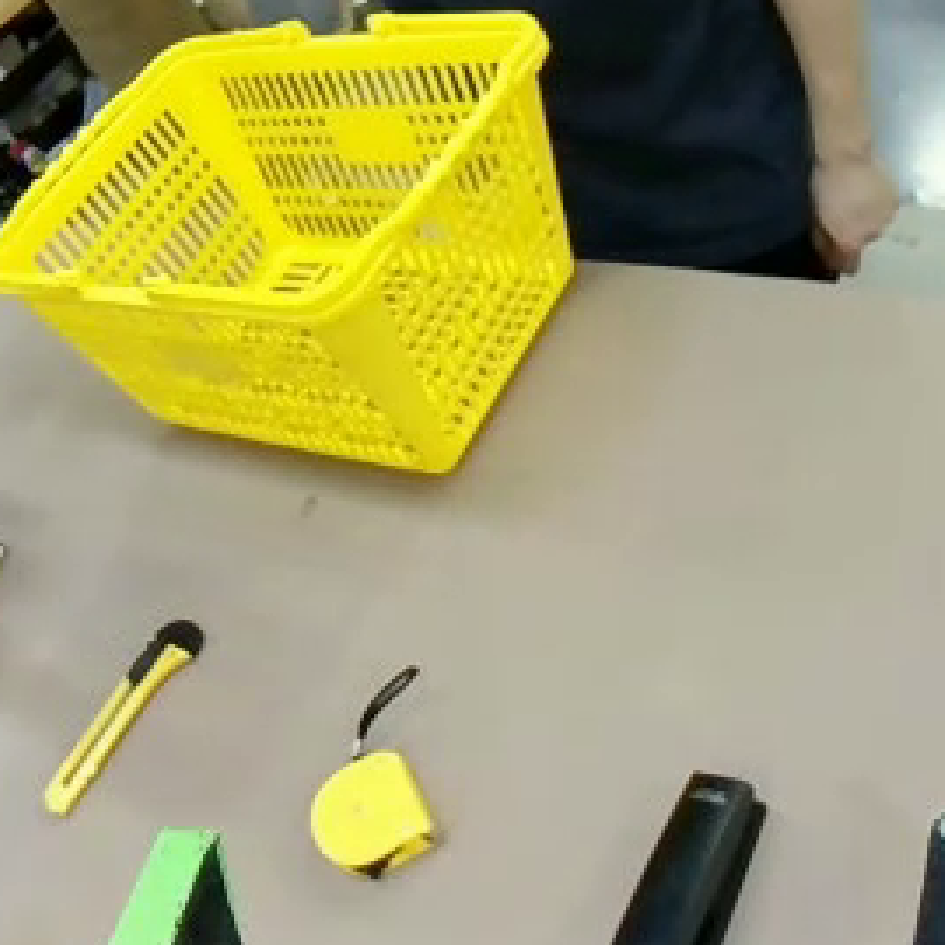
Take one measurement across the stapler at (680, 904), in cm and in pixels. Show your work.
True size ≈ 4.3 cm
Opposite edges: (636, 889), (729, 922)
Size in the image = √((729 - 636)² + (922 - 889)²) = 99 px
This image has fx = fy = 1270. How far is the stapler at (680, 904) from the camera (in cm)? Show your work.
Distance from the camera = focal length · true size / size in the image = 1270 · 4.3 / 99 = 55.2 cm
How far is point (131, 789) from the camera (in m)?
0.709
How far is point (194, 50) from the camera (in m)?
0.878
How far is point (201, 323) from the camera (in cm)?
69.5
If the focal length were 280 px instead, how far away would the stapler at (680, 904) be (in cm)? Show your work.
Distance from the camera = focal length · true size / size in the image = 280 · 4.3 / 99 = 12.2 cm
